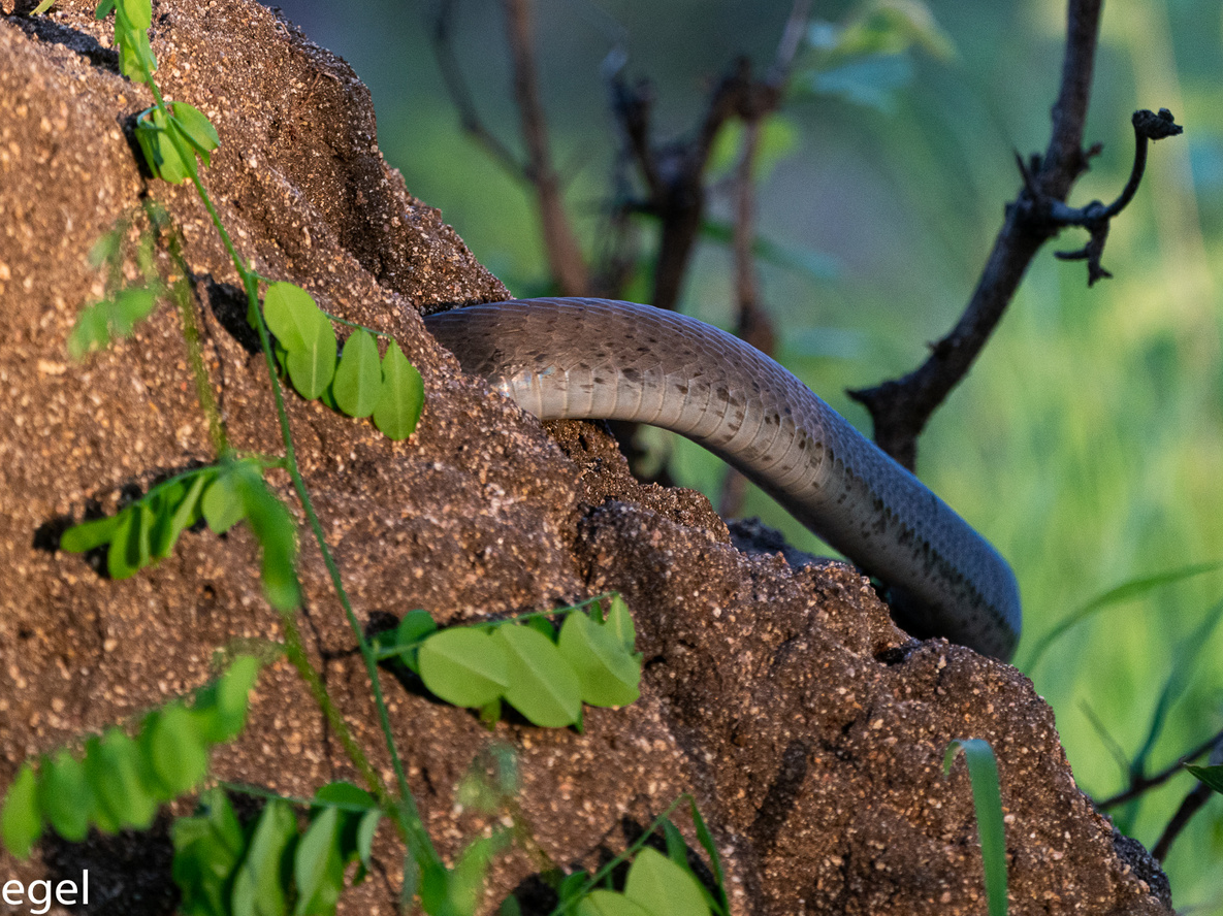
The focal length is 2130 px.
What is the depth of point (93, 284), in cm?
83.7
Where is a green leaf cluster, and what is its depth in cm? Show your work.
Pixel: (126, 770)
Endpoints: (3, 837), (254, 686)
Size in the image = √((254 - 3)² + (837 - 686)²) = 293 px
Physical size ≈ 9.6 cm
Distance from the camera = focal length · physical size / size in the image = 2130 · 9.6 / 293 = 69.8 cm
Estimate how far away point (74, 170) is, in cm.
83.6
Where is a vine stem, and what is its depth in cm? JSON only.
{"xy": [302, 494], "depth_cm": 79.9}
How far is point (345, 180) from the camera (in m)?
1.053
